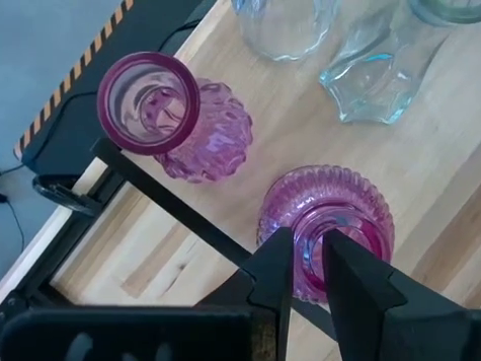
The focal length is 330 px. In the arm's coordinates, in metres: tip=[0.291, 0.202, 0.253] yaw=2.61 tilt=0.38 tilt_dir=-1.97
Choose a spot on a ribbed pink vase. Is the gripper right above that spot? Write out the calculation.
Ribbed pink vase: at (327, 225)
Where the gripper would land: (312, 242)
Gap right in the picture ~ 0.005 m
Gap up in the picture ~ 0.006 m
Picture right, in the arm's axes = (cos(yaw), sin(yaw)) = (cos(2.61), sin(2.61)) = (-0.862, 0.507)
Picture up, in the arm's axes = (-sin(yaw), cos(yaw)) = (-0.507, -0.862)
Move = gap right * picture right + gap up * picture up = 0.005 * (-0.862, 0.507) + 0.006 * (-0.507, -0.862) = (-0.007, -0.003) m
New position = tip + move = (0.291, 0.202) + (-0.007, -0.003) = (0.284, 0.199) m
Distance to move = sqrt((-0.007)**2 + (-0.003)**2) = 0.008 m
Lined up (within 0.02 m)? 0.008 < 0.02, so yes
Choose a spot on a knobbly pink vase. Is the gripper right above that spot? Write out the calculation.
Knobbly pink vase: at (180, 118)
Where the gripper would land: (312, 242)
Gap right in the picture ~ -0.048 m
Gap up in the picture ~ 0.044 m
Picture right, in the arm's axes = (cos(yaw), sin(yaw)) = (cos(2.61), sin(2.61)) = (-0.862, 0.507)
Picture up, in the arm's axes = (-sin(yaw), cos(yaw)) = (-0.507, -0.862)
Move = gap right * picture right + gap up * picture up = -0.048 * (-0.862, 0.507) + 0.044 * (-0.507, -0.862) = (0.019, -0.062) m
New position = tip + move = (0.291, 0.202) + (0.019, -0.062) = (0.310, 0.140) m
Distance to move = sqrt(0.019**2 + (-0.062)**2) = 0.065 m
Lined up (within 0.02 m)? 0.065 >= 0.02, so no
